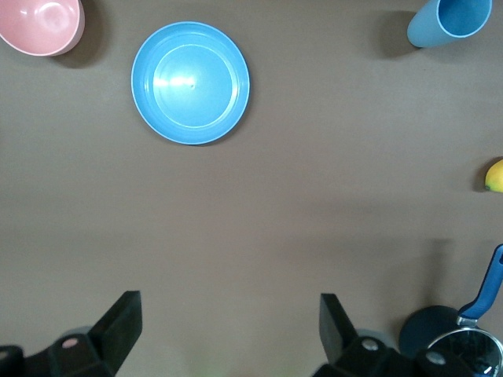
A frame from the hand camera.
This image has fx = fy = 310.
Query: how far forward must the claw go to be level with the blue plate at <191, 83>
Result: Around 391mm forward.
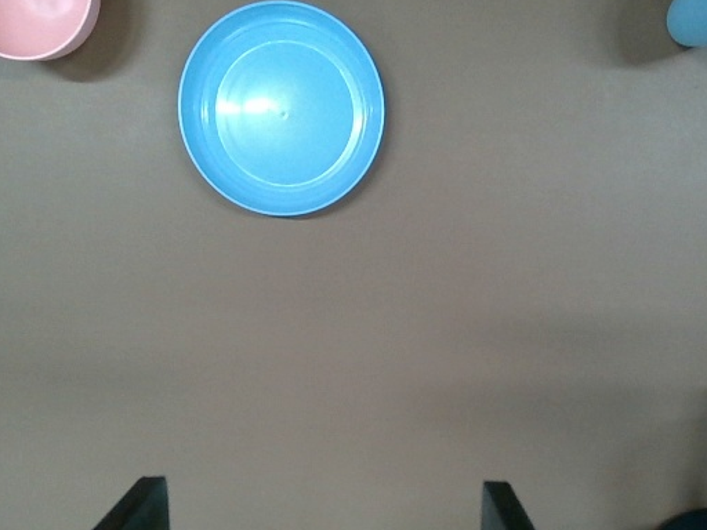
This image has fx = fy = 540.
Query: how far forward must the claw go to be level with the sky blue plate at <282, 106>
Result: Around 392mm forward.
